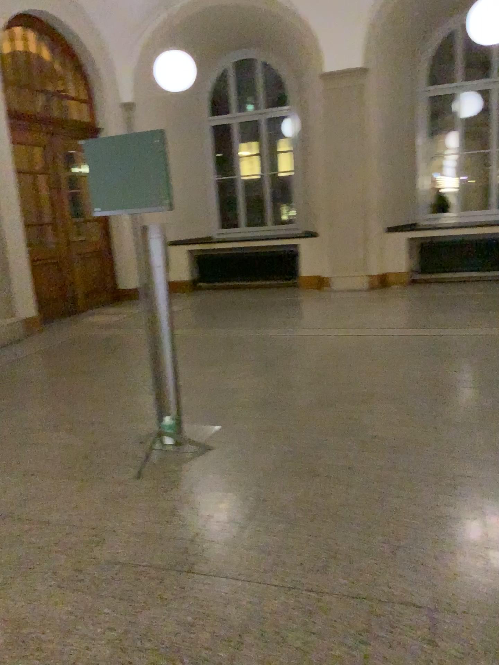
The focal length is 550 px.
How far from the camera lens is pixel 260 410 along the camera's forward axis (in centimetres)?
388

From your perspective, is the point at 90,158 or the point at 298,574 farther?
the point at 90,158

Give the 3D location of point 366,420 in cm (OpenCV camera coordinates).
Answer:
(76, 61, 355)

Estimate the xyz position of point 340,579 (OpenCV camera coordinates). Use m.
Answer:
(0.34, 0.95, 2.07)

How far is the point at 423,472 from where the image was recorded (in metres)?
2.83

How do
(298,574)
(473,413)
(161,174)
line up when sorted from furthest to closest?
(473,413) → (161,174) → (298,574)

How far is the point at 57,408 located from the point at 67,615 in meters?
2.43

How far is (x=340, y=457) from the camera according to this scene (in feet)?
10.0

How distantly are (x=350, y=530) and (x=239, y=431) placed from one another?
1284 millimetres

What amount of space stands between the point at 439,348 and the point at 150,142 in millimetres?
3254

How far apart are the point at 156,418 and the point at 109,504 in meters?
0.79

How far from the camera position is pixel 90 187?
3045 mm

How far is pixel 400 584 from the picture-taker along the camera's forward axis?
79.5 inches

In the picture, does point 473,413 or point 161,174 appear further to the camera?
point 473,413

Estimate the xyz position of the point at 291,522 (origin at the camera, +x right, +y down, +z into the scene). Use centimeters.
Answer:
(19, 88, 247)

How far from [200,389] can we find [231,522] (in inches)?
78.1

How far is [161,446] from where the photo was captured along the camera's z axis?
3.33 metres

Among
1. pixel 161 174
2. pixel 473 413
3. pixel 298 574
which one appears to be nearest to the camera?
pixel 298 574

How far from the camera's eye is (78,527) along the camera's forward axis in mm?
2547

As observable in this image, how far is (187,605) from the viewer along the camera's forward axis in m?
1.99

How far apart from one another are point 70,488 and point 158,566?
3.01ft

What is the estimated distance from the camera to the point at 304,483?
9.20 ft
